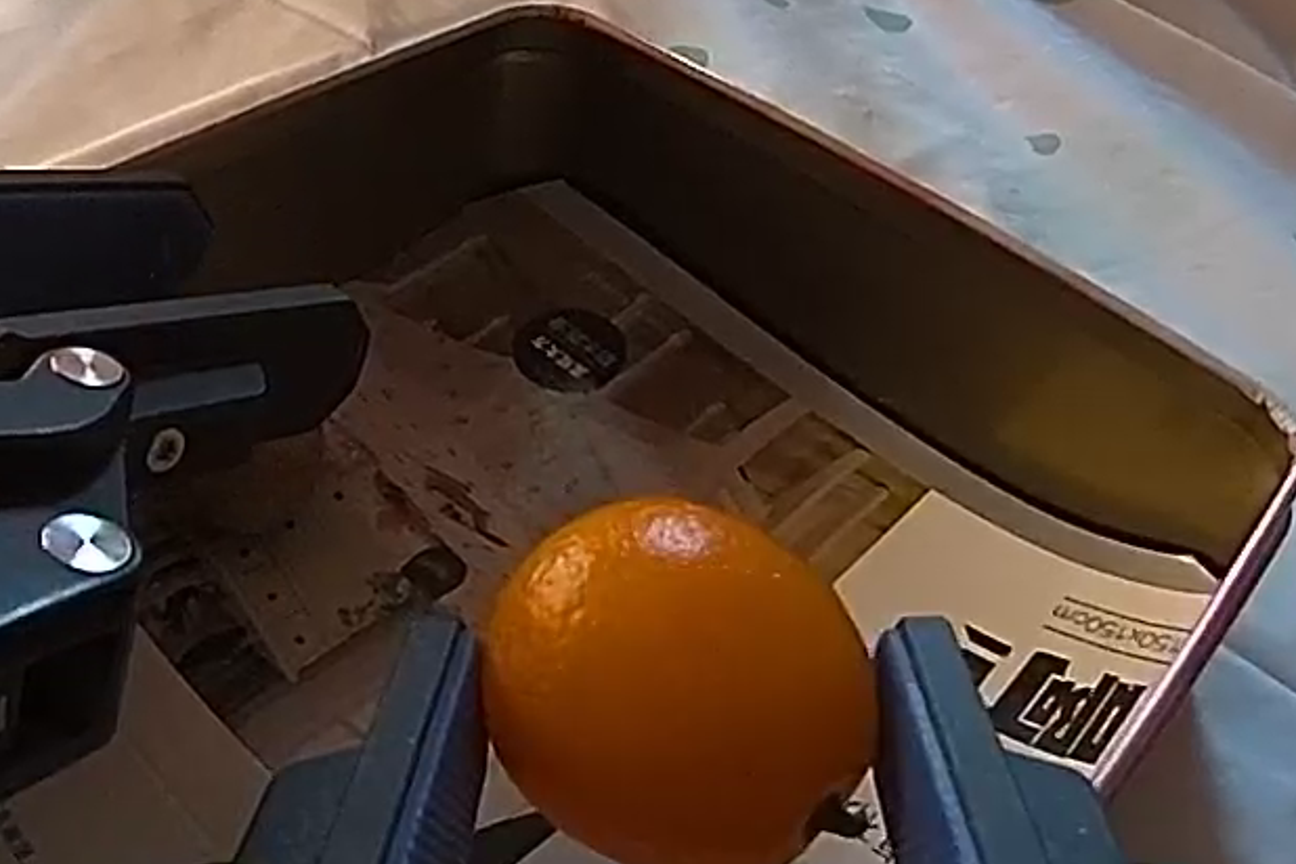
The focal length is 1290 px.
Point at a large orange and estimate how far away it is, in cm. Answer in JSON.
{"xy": [672, 676], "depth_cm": 10.7}
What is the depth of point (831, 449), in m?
0.207
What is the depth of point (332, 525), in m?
0.183
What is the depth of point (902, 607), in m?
0.182
